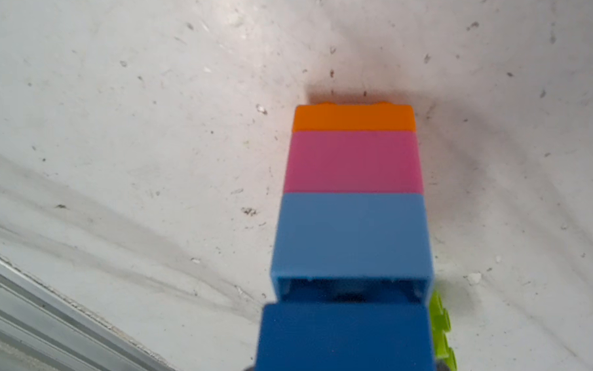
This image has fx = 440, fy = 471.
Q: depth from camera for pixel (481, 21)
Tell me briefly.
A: Roughly 9.6 cm from the viewpoint.
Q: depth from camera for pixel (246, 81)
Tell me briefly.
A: Roughly 11.7 cm from the viewpoint.
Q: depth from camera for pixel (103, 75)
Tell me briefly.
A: Roughly 12.1 cm from the viewpoint.
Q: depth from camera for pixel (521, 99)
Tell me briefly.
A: Roughly 11.1 cm from the viewpoint.
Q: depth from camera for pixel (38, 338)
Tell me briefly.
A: Roughly 26.0 cm from the viewpoint.
